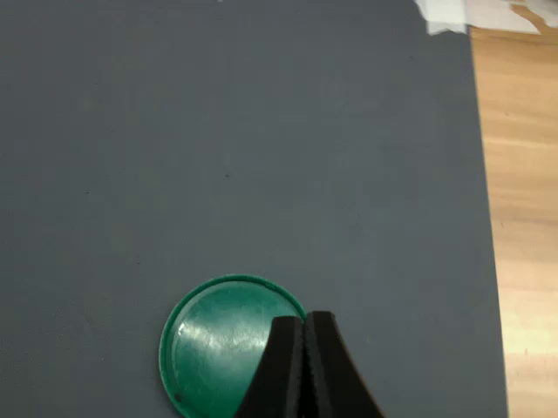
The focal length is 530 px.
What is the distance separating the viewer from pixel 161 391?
289 mm

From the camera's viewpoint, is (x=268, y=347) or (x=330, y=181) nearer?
(x=268, y=347)

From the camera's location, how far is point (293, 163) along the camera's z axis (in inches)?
13.87

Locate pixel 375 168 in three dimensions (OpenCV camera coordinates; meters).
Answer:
(0.065, -0.027, 0.356)

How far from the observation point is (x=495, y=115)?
38.2cm

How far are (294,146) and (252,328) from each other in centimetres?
12.5

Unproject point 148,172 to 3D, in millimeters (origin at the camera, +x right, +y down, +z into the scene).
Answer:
(-84, -23, 340)

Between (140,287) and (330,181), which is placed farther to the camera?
(330,181)

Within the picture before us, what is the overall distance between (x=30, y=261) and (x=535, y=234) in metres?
0.313

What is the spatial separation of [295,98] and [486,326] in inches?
7.61

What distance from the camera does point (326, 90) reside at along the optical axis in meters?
0.378

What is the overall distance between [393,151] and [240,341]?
16.5 centimetres

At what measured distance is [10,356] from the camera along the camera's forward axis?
29.0 centimetres

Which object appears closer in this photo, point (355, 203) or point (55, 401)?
point (55, 401)

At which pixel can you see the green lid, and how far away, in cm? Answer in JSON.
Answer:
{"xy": [218, 345], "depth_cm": 29.9}

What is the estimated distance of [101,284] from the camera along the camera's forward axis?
0.309 m

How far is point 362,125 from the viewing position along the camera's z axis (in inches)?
14.50

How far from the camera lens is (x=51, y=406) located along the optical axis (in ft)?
0.924
